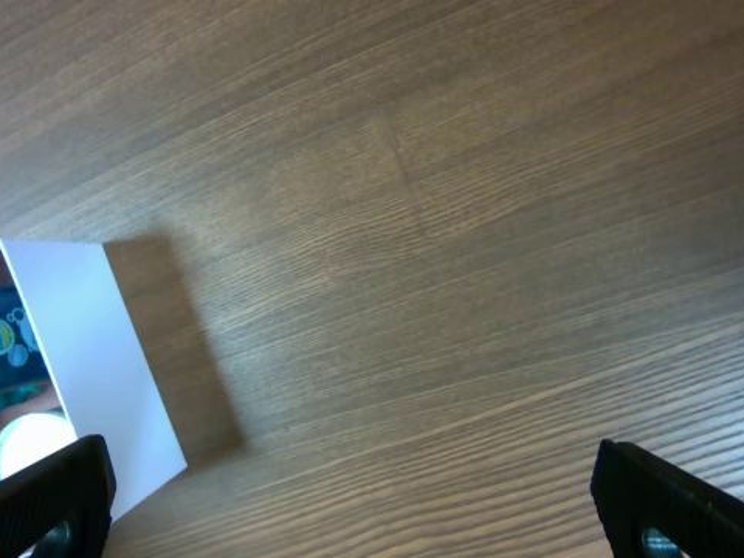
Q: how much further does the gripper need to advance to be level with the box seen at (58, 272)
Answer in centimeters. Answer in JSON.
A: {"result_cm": 23.8}
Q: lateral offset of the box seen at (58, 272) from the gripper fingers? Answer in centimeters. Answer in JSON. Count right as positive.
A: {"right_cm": -21.1}
